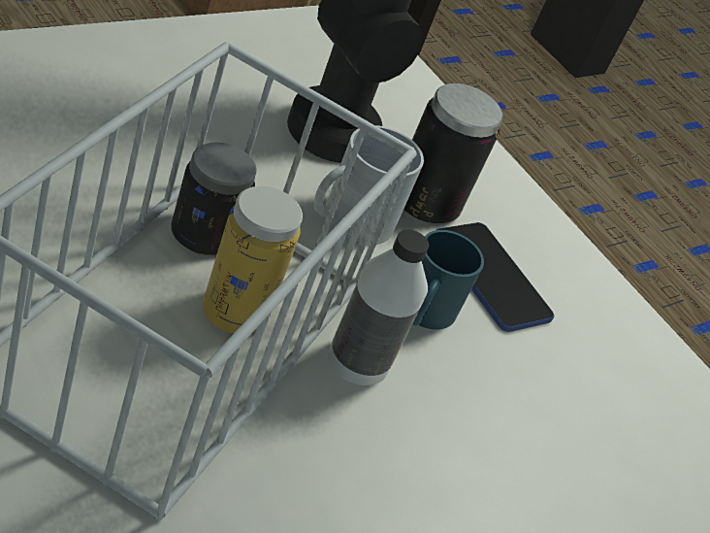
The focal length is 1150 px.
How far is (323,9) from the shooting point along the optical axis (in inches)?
50.79

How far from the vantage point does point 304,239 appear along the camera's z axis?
1245 millimetres

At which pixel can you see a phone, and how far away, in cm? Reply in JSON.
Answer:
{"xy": [503, 283], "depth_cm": 127.9}

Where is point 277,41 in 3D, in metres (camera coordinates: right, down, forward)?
(-0.101, -0.294, 1.509)

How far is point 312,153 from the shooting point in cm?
135.5

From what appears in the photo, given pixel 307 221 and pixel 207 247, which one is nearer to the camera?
pixel 207 247

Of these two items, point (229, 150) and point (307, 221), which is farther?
point (307, 221)

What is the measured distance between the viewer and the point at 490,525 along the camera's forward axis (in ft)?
3.415

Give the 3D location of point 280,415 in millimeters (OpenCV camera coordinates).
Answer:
(-68, 136, 1060)

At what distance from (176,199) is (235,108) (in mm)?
203

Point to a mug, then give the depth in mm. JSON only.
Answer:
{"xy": [444, 283], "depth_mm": 1159}

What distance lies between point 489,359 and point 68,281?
0.505 metres

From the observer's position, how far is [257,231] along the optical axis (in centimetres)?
102.4

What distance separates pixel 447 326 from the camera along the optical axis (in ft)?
3.975

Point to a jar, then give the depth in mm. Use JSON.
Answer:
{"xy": [251, 255], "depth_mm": 1039}

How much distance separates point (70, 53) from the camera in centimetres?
135.5

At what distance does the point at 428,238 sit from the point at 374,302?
16.3 cm

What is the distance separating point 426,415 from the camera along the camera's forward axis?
1114mm

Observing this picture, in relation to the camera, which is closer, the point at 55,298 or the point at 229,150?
the point at 55,298

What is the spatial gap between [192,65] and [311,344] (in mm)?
291
